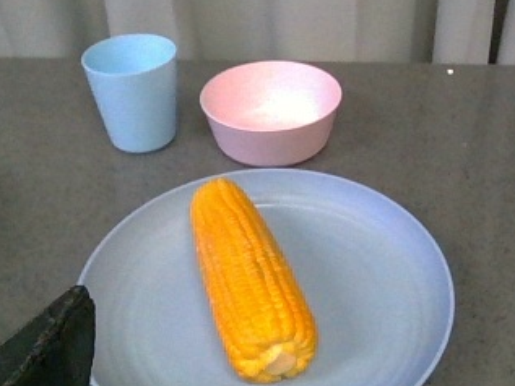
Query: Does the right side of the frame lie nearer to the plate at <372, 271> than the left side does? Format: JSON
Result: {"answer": "yes"}
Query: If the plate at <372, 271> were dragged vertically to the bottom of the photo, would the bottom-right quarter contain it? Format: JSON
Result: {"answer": "yes"}
